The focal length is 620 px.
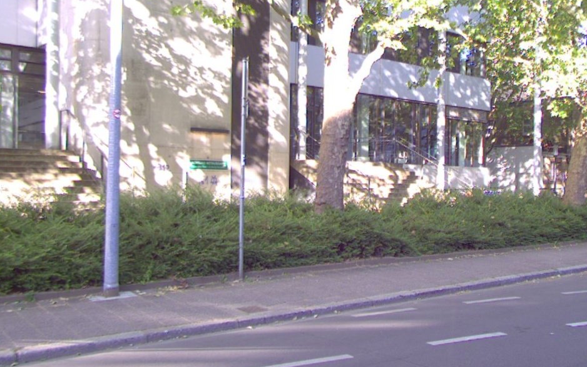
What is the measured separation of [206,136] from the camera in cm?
1820

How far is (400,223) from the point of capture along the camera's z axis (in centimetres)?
1305

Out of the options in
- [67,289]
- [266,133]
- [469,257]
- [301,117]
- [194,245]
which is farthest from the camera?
[301,117]

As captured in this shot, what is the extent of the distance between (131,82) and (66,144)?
2.32m

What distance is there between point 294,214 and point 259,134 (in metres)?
7.95

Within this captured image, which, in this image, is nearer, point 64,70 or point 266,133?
point 64,70

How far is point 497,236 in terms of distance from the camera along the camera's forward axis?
532 inches

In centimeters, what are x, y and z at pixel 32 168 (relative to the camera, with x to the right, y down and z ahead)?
(-621, -34, 1519)

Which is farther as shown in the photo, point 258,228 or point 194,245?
point 258,228

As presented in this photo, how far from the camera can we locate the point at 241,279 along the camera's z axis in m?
9.30

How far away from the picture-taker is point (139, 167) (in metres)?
17.0

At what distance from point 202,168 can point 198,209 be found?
7.54 metres

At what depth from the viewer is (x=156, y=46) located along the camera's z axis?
56.6 feet

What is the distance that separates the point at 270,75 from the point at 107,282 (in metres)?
12.4

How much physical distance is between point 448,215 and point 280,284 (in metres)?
5.58

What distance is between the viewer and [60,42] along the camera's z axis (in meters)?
17.9

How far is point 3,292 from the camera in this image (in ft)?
25.0

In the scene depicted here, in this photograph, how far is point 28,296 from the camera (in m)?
7.68

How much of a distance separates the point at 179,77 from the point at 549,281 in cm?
1145

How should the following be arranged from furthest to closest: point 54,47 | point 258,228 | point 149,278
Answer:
point 54,47, point 258,228, point 149,278

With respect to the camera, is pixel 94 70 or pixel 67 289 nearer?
pixel 67 289

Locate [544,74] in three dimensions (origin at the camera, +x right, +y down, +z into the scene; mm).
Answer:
(7127, -2977, 17313)

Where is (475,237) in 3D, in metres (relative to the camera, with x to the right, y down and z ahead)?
(3.87, 1.10, 13.03)
